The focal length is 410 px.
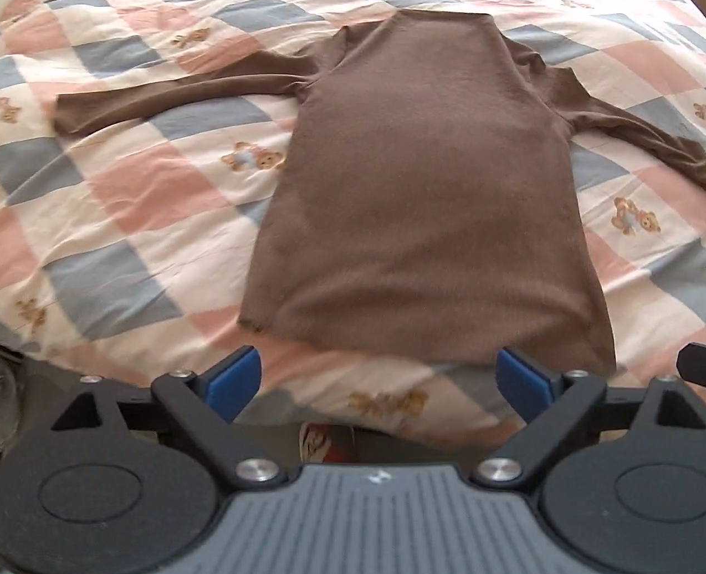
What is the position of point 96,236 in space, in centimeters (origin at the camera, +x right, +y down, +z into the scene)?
(-32.6, -5.7, 45.1)

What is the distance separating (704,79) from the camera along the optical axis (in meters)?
0.510

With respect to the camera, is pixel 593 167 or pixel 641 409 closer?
pixel 641 409

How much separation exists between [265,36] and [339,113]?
25.2cm

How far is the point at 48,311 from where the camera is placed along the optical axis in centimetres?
43.3

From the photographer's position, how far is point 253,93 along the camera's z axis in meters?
0.536

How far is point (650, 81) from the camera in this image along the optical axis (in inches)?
20.27

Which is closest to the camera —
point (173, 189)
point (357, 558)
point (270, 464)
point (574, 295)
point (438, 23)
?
point (357, 558)

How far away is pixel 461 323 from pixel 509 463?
0.331 m

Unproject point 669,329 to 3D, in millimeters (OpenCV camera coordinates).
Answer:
(352, 56, 365)

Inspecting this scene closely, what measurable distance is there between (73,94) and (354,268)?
1.793ft

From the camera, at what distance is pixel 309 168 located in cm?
46.5

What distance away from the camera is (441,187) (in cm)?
44.1

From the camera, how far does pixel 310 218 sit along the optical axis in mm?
436

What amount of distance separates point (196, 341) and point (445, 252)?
0.271 metres

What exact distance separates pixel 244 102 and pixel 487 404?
0.487 metres

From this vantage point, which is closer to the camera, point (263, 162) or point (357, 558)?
point (357, 558)

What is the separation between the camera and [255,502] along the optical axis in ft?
0.185

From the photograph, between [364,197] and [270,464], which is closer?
[270,464]

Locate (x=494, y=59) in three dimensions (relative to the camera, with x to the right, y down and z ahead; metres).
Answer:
(0.214, -0.348, 0.542)

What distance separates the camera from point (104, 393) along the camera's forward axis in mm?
86

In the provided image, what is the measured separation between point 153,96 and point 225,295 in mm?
349

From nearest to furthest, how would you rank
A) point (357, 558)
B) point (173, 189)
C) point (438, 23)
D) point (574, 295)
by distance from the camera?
1. point (357, 558)
2. point (574, 295)
3. point (173, 189)
4. point (438, 23)
